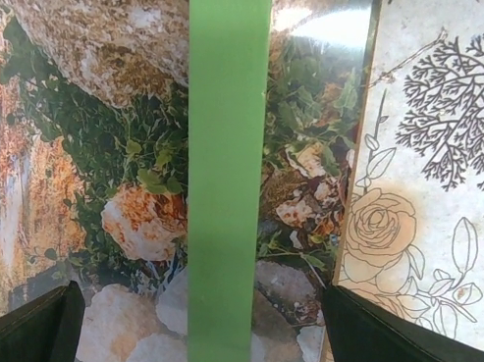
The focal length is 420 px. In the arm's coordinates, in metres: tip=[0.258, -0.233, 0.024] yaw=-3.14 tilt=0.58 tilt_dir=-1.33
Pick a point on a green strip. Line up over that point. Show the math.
Green strip: at (229, 20)
Where the gripper would land: (202, 290)
Error right in the image ≈ 0.009 m
Error up in the image ≈ 0.084 m
Image right, in the arm's axes = (cos(yaw), sin(yaw)) = (cos(-3.14), sin(-3.14)) = (-1.000, -0.002)
Image up, in the arm's axes = (-sin(yaw), cos(yaw)) = (0.002, -1.000)
Move = error right × image right + error up × image up = 0.009 × (-1.000, -0.002) + 0.084 × (0.002, -1.000) = (-0.009, -0.084) m
Target = tip + move = (0.258, -0.233) + (-0.009, -0.084) = (0.249, -0.317) m
Distance to move = √((-0.009)² + (-0.084)²) = 0.084 m
Lined up before the move (within 0.02 m)? 0.084 ≥ 0.02, so no
